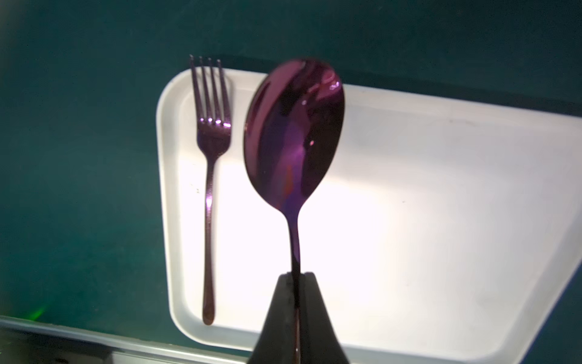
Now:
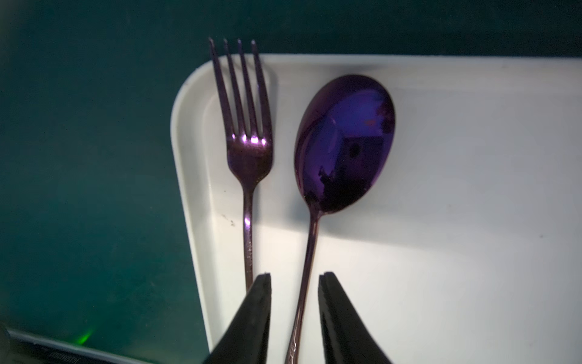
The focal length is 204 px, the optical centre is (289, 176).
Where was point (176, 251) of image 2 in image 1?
[148, 216]
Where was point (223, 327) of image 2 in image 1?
[184, 286]
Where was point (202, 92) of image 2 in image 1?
[182, 89]
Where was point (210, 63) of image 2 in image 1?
[189, 70]
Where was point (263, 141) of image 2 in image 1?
[224, 127]
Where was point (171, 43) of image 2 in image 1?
[162, 54]
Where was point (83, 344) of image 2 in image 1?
[36, 319]
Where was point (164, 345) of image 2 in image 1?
[125, 312]
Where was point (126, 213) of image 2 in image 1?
[106, 181]
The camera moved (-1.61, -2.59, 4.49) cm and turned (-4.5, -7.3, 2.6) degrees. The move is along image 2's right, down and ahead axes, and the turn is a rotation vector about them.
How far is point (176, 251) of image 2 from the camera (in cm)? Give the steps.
Match in image 1: (148, 216)
Lens distortion: small
With the camera's turn undone = (148, 216) rotated by (4.5, 7.3, -2.6) degrees = (186, 203)
Disparity in y = 203 − 251 = -48 px
Pixels from centre = 203 − 176 = 27 px
Depth = (focal length × move down − pixels from centre × move ahead) / disparity = (204 × (-2.59) − 27 × 4.49) / (-48) = (-528.36 − 121.23) / (-48) = -649.59 / (-48) = 13.5 cm
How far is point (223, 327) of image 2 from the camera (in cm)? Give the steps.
Match in image 1: (184, 286)
Lens distortion: small, but non-square pixels can throw off triangulation
Depth ≈ 15.5 cm
